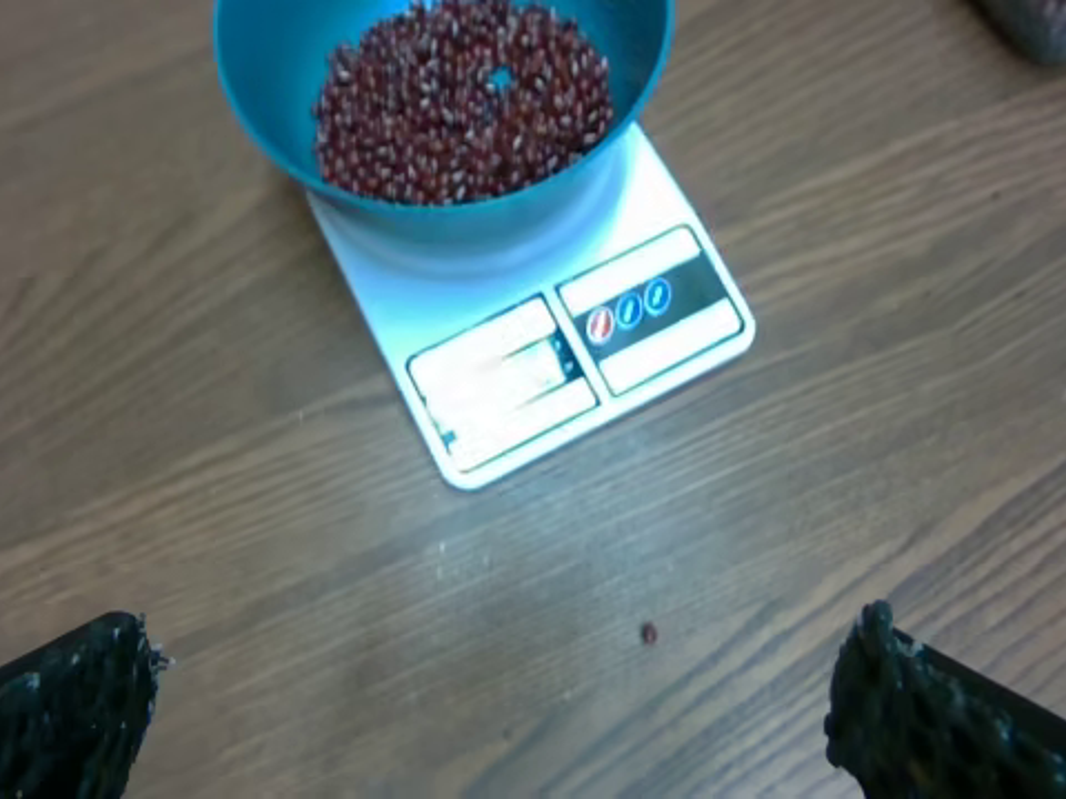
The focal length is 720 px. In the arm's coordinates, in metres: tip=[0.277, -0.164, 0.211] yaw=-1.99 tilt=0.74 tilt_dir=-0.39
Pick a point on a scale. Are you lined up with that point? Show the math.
Scale: at (503, 378)
Going straight down, the gripper lands at: (514, 623)
Offset right in the picture ≈ -0.005 m
Offset up in the picture ≈ 0.103 m
Picture right, in the arm's axes = (cos(yaw), sin(yaw)) = (cos(-1.99), sin(-1.99)) = (-0.407, -0.913)
Picture up, in the arm's axes = (-sin(yaw), cos(yaw)) = (0.913, -0.407)
Move = offset right × picture right + offset up × picture up = -0.005 × (-0.407, -0.913) + 0.103 × (0.913, -0.407) = (0.096, -0.037) m
Target = tip + move = (0.277, -0.164) + (0.096, -0.037) = (0.373, -0.201) m
Distance to move = √(0.096² + (-0.037)²) = 0.103 m
Lined up (within 0.02 m)? 0.103 ≥ 0.02, so no
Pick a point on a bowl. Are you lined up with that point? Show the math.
Bowl: at (260, 100)
Going straight down, the gripper lands at: (514, 623)
Offset right in the picture ≈ -0.099 m
Offset up in the picture ≈ 0.196 m
Picture right, in the arm's axes = (cos(yaw), sin(yaw)) = (cos(-1.99), sin(-1.99)) = (-0.407, -0.913)
Picture up, in the arm's axes = (-sin(yaw), cos(yaw)) = (0.913, -0.407)
Move = offset right × picture right + offset up × picture up = -0.099 × (-0.407, -0.913) + 0.196 × (0.913, -0.407) = (0.219, 0.011) m
Target = tip + move = (0.277, -0.164) + (0.219, 0.011) = (0.496, -0.153) m
Distance to move = √(0.219² + 0.011²) = 0.219 m
Lined up (within 0.02 m)? 0.219 ≥ 0.02, so no
